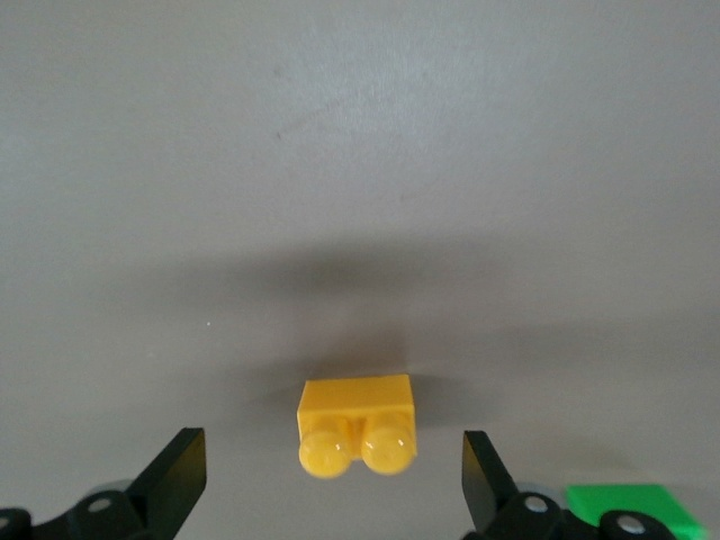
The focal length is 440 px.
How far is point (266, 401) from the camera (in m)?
0.266
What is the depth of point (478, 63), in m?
0.224
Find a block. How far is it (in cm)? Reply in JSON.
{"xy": [351, 419], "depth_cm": 22.7}
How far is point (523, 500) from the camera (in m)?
0.106
